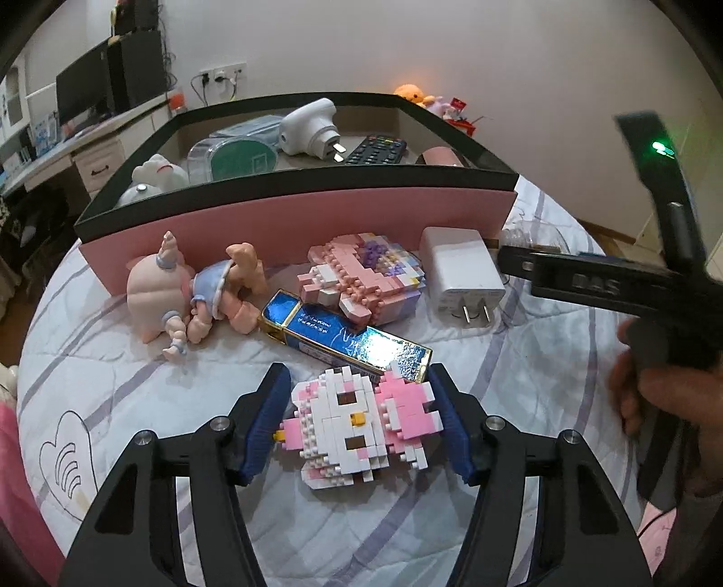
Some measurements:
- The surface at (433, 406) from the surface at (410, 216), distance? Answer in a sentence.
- Going straight from the surface at (433, 406) to the surface at (410, 216) covers 10.4 centimetres.
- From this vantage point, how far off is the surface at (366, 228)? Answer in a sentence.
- Along the camera's viewing axis, the surface at (366, 228) is 15.2 centimetres out.
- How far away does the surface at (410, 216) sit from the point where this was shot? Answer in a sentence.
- Measured from the camera, the surface at (410, 216) is 15.2 centimetres away.
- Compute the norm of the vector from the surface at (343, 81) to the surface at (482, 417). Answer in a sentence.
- Measured point to point, the surface at (343, 81) and the surface at (482, 417) are 139.0 centimetres apart.
